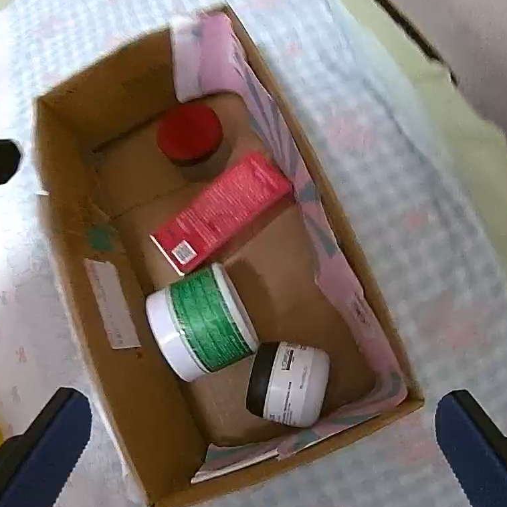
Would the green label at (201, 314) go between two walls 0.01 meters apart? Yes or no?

no

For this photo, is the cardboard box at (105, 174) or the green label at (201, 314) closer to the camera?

the green label

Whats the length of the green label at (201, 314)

0.063 meters

